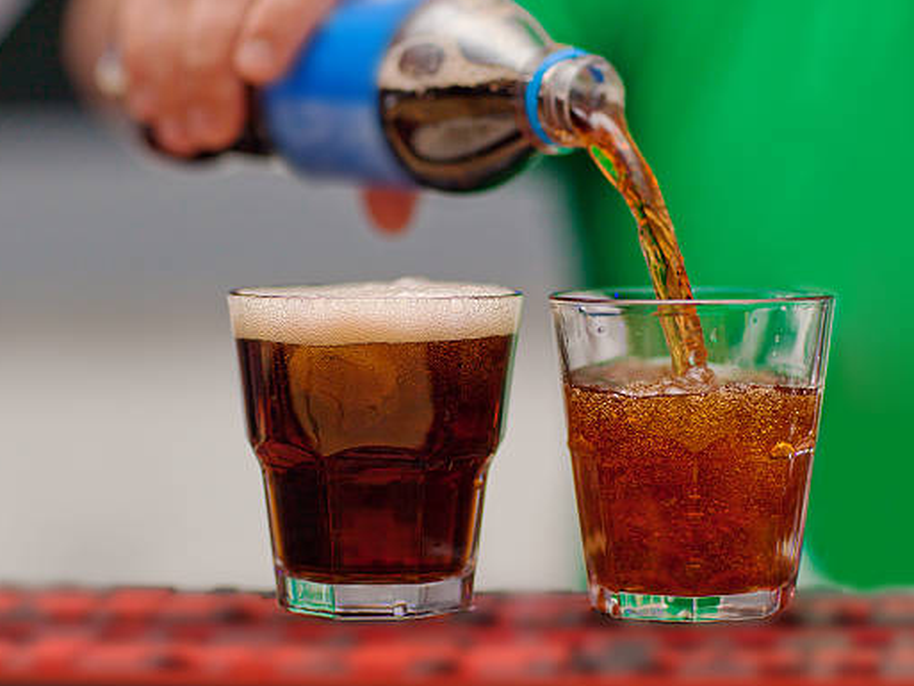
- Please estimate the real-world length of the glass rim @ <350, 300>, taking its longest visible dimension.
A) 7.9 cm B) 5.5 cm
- A) 7.9 cm
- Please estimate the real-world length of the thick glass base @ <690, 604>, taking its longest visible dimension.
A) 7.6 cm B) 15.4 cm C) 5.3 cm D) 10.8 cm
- C) 5.3 cm
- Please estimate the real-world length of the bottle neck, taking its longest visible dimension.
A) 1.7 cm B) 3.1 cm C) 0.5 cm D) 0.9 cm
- B) 3.1 cm
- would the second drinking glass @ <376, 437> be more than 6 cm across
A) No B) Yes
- B) Yes
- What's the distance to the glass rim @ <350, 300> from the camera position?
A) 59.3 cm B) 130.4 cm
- A) 59.3 cm
